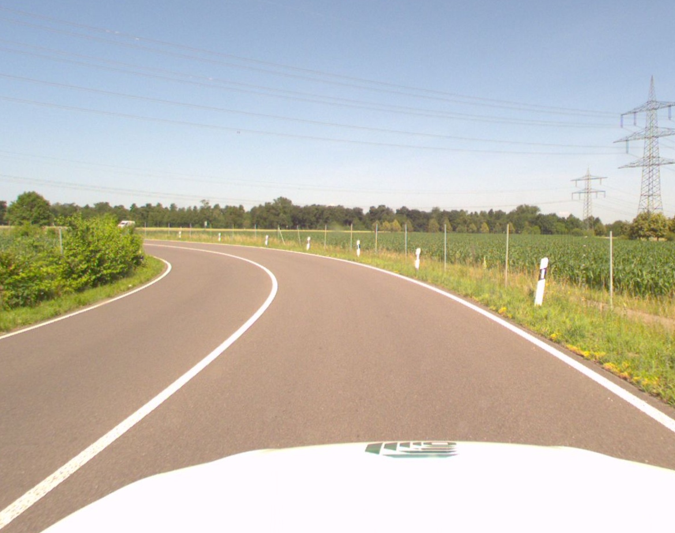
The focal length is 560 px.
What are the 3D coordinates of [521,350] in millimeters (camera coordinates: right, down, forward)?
(2344, 1040, 6903)

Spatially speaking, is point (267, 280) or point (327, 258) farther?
point (327, 258)

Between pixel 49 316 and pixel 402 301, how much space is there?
7.60 meters

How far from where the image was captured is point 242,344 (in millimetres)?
8335

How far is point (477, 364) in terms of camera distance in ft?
20.5

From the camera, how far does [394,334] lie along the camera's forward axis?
8396 mm

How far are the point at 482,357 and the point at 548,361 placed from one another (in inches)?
30.4

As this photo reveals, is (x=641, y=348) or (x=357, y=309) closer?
(x=641, y=348)

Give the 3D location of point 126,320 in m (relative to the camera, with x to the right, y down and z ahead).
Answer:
(-4.08, 1.02, 11.72)

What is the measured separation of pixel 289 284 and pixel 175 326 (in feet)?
24.8

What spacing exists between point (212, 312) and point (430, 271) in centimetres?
891

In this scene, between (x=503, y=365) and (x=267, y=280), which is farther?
(x=267, y=280)

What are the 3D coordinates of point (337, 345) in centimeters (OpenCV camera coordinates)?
(5, 105, 775)

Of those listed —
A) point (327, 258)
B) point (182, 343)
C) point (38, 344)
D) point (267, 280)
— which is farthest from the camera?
point (327, 258)

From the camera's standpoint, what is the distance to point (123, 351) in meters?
8.37

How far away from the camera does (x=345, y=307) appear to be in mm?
11751

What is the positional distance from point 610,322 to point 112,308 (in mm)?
11083

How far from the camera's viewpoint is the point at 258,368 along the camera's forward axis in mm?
6793

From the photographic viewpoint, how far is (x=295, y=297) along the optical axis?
46.7 ft

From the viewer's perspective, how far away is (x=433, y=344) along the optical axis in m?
7.57

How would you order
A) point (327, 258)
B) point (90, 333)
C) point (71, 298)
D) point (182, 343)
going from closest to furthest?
point (182, 343)
point (90, 333)
point (71, 298)
point (327, 258)

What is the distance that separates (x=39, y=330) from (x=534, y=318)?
894cm

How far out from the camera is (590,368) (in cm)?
583
